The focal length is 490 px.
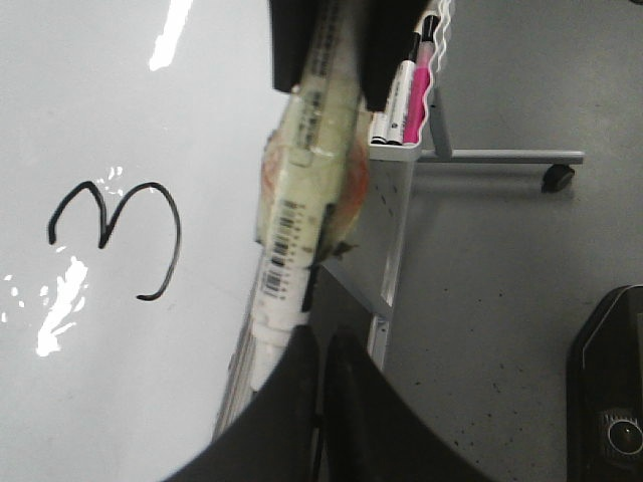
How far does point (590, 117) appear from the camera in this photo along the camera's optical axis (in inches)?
46.39

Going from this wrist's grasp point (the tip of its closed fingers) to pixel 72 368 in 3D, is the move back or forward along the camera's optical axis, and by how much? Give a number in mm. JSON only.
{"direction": "forward", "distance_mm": 125}

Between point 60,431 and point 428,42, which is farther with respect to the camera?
point 428,42

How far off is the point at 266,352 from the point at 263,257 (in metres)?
0.024

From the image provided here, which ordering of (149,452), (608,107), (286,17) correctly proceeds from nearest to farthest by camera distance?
(286,17) → (149,452) → (608,107)

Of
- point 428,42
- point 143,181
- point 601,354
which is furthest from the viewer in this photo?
point 601,354

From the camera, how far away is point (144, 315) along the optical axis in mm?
263

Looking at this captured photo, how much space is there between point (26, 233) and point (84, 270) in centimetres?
3.2

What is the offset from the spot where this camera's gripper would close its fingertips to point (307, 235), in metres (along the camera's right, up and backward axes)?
(-0.003, 0.030, -0.001)

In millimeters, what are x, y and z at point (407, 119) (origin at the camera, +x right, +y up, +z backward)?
(86, 102, -501)

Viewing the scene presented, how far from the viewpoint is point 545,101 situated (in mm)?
1229

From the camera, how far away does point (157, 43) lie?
297 millimetres

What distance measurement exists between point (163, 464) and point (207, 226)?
127mm

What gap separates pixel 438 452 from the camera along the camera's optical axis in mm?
68

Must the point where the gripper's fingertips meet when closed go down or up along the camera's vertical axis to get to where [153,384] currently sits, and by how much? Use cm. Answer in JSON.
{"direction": "down", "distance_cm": 5.2}

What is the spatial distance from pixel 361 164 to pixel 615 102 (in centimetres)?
127.5

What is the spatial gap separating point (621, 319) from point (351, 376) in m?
0.922

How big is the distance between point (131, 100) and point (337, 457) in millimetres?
249

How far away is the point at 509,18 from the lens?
1.358 metres

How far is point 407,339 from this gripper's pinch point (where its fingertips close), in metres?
1.017

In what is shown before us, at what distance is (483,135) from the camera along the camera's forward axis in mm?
1243

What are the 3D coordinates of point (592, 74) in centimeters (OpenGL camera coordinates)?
(65.8, 35.6, -121.9)

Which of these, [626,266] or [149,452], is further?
[626,266]

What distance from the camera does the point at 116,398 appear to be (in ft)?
0.816

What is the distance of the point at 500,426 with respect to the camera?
95.9cm

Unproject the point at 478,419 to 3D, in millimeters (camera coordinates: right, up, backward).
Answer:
(306, -388, -976)
